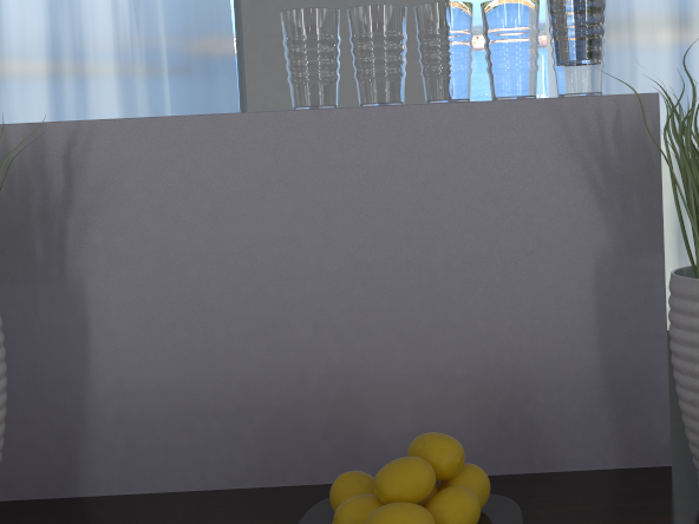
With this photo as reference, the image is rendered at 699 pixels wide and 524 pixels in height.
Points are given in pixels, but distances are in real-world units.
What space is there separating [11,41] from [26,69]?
13 centimetres

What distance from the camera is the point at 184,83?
163 inches

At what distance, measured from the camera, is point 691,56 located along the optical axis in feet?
13.3

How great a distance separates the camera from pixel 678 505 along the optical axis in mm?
1121

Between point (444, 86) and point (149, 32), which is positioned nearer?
point (444, 86)

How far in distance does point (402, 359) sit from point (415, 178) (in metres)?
0.22

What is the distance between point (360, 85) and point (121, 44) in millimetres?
3079

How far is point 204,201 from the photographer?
1.24m

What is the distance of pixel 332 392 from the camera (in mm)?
1260

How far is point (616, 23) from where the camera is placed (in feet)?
13.3

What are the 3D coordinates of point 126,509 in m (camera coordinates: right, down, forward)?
(-0.25, 0.28, 1.24)

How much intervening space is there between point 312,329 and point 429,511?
303 mm

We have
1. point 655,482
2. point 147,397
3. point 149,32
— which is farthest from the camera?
point 149,32

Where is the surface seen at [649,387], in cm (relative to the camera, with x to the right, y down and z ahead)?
(36, 15, 124)

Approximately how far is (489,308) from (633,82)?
3102 mm

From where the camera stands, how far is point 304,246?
124cm

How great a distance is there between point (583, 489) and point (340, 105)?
3.01 metres

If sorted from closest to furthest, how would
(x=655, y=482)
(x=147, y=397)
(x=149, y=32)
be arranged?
(x=655, y=482) < (x=147, y=397) < (x=149, y=32)

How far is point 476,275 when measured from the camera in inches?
48.6

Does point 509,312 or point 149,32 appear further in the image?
point 149,32

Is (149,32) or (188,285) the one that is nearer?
(188,285)

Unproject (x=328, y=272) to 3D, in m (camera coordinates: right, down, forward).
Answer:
(-0.02, 0.01, 1.24)

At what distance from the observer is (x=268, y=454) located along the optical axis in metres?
1.27
